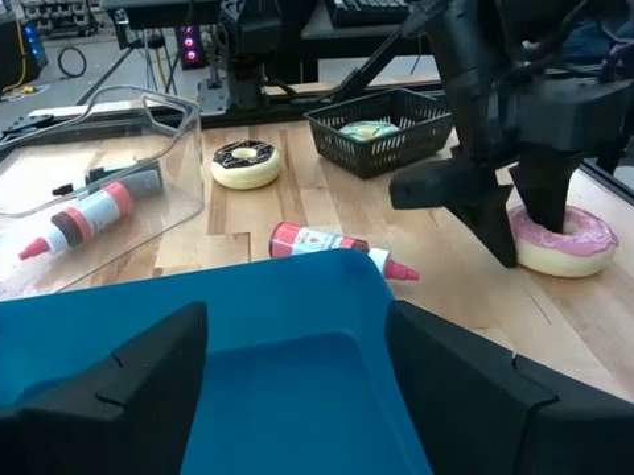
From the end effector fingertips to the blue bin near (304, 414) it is 17.3 cm.
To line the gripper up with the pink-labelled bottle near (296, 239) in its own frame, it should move 1.9 cm to the right and 6.3 cm down.
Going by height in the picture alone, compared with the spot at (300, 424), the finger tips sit higher.
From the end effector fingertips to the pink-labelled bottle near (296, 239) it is 24.3 cm.
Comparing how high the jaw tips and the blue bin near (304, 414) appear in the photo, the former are higher.
